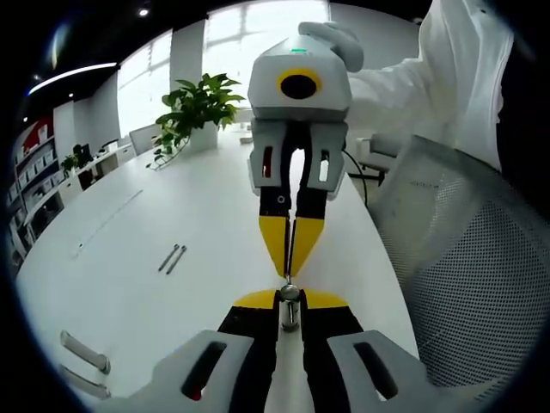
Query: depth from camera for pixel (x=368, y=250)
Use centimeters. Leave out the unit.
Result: 22.8
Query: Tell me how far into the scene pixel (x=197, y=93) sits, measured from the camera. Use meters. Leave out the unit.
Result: 0.607
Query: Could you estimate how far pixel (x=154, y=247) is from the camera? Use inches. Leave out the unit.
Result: 8.7
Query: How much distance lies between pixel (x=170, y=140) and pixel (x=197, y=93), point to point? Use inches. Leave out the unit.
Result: 9.8
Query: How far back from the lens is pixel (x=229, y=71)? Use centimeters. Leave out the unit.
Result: 187.7
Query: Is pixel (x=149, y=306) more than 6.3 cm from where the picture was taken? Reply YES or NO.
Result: YES
